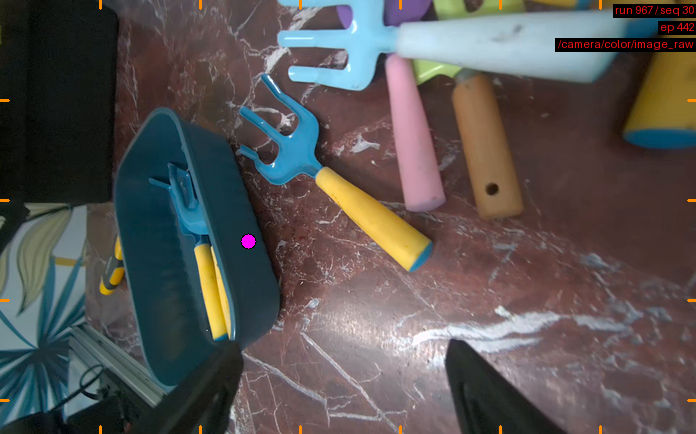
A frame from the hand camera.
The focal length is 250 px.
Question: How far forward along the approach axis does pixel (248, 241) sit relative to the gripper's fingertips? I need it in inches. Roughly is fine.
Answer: Around 5 inches.

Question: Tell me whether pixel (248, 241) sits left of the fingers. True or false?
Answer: True.

